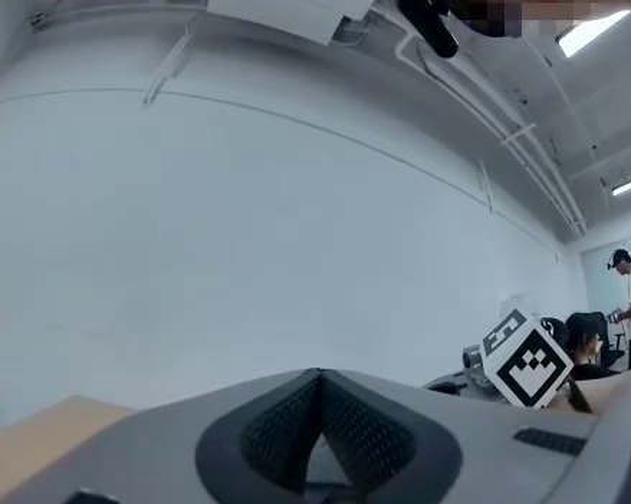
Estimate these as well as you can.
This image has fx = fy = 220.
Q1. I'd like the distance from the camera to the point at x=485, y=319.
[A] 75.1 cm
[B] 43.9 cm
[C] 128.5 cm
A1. [C]

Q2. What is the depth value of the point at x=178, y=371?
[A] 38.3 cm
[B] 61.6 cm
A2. [B]

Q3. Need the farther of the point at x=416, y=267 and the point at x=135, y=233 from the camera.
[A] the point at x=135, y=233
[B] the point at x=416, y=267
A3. [B]

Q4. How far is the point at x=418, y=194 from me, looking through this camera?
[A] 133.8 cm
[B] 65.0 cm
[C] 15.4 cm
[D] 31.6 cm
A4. [A]

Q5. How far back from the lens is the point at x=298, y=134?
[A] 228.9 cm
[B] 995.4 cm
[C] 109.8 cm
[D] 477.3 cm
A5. [C]

